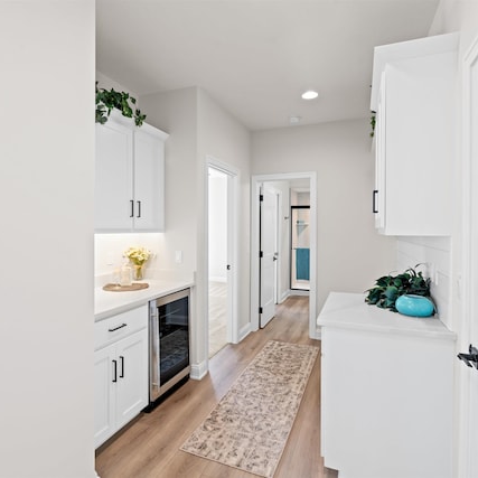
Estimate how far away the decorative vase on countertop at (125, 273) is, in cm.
273.0
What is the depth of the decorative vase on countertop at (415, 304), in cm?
181.3
